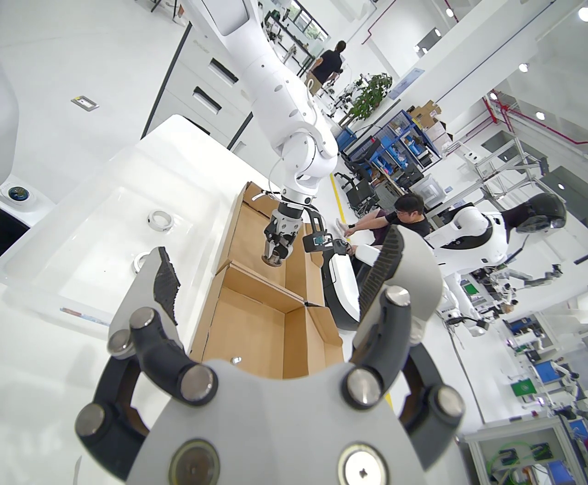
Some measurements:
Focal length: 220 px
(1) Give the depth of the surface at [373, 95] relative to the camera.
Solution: Approx. 457 cm
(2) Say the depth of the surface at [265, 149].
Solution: Approx. 109 cm
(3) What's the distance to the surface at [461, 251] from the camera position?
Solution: Approx. 126 cm
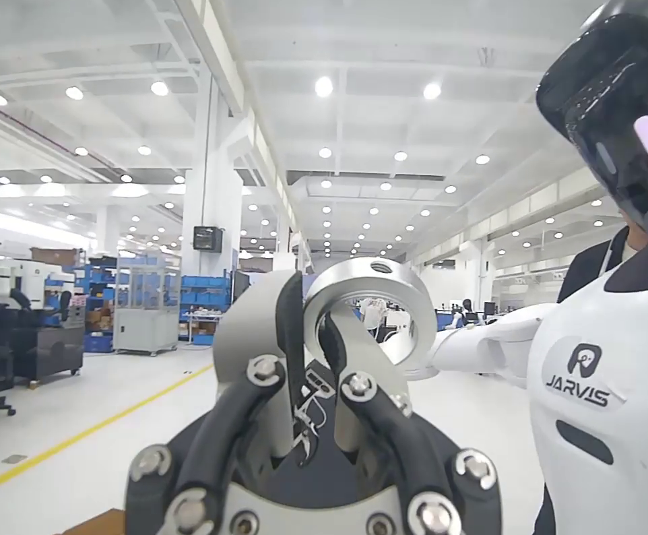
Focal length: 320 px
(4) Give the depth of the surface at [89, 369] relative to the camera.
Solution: Approx. 455 cm
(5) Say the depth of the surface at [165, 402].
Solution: Approx. 340 cm
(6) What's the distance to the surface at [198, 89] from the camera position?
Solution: Approx. 570 cm
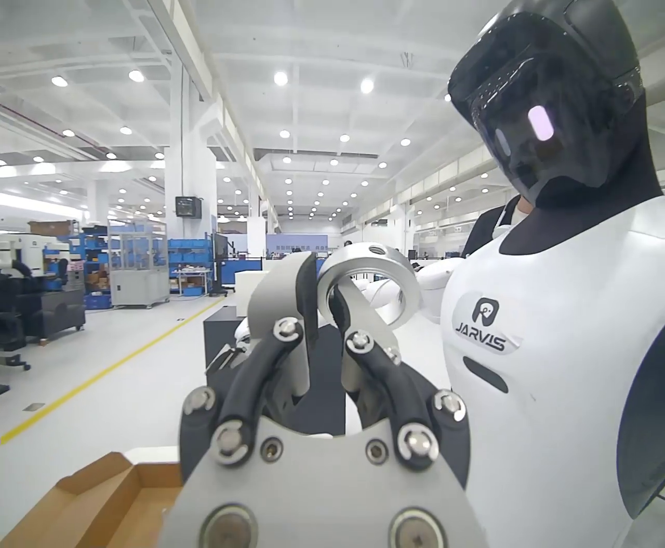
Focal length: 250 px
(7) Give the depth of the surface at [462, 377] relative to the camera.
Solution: Approx. 33 cm
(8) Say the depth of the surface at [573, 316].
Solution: Approx. 20 cm
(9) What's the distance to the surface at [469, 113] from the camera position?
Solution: Approx. 31 cm
